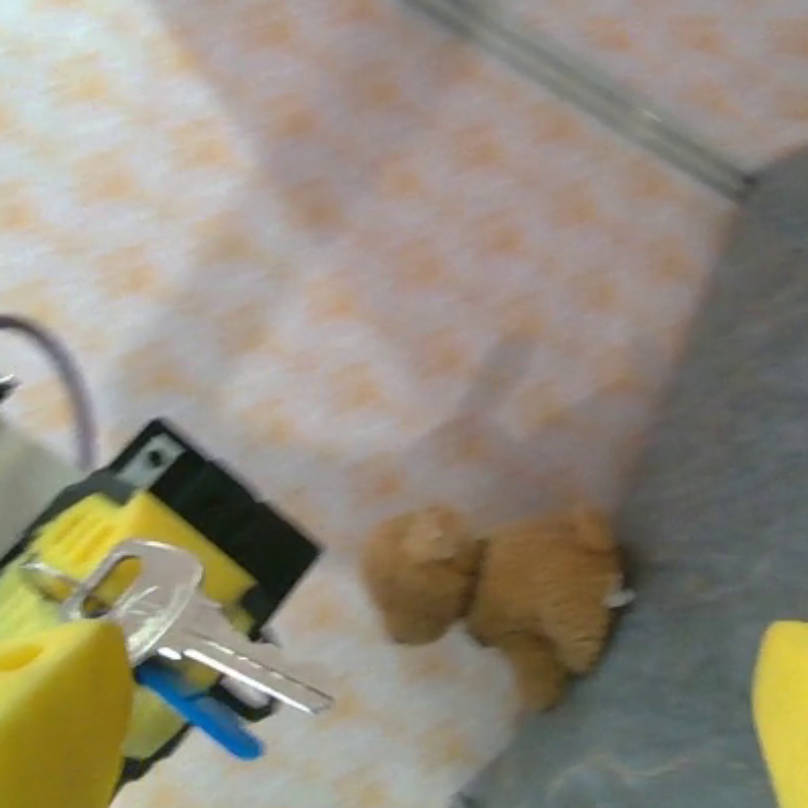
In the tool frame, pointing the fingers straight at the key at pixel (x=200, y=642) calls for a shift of 1.9 in left and 1.8 in down.
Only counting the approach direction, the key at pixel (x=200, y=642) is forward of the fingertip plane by 1.9 in.
